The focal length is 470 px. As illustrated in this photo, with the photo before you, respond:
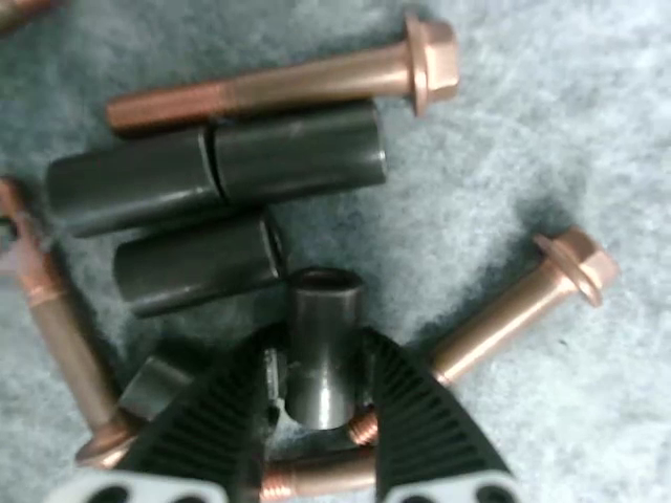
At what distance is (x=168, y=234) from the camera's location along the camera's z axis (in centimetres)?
10.1

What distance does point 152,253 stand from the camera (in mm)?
99

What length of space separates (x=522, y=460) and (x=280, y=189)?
9.5 centimetres

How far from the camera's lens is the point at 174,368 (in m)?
0.109

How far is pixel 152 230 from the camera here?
10.9cm

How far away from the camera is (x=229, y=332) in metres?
0.116

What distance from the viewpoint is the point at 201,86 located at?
0.096 metres

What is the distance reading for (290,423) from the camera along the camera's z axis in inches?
4.85

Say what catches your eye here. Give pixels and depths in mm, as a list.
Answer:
- bolt [284, 85]: 94 mm
- black sleeve [323, 335]: 100 mm

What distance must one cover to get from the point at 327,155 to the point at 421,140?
25 millimetres

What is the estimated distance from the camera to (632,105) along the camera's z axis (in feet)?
0.335

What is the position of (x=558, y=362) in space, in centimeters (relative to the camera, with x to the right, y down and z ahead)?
(5.2, 2.7, 11.7)

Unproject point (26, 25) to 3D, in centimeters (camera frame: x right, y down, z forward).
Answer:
(-6.8, -4.8, 9.9)

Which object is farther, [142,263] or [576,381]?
[576,381]

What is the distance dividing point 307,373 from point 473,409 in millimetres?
47

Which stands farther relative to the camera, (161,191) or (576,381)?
(576,381)

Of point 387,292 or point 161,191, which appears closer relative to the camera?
point 161,191

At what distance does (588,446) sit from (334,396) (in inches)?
2.79
